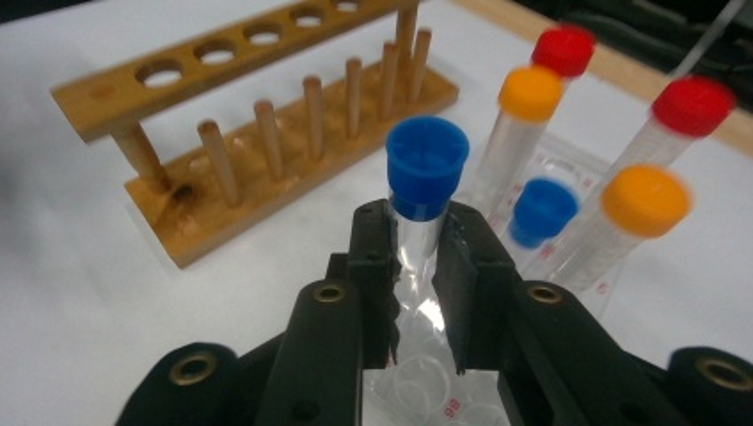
> To bring the orange cap seen at 647,201 to the blue cap seen at 427,142, is the motion to the right or to the left in the image?
left
> If the camera stays put, does the red cap seen at 693,103 need to go right or left to end up horizontally centred?
left
> To get to the blue cap seen at 427,142, which way along the depth axis does the red cap seen at 693,103 move, closer to the camera or farther from it?
closer
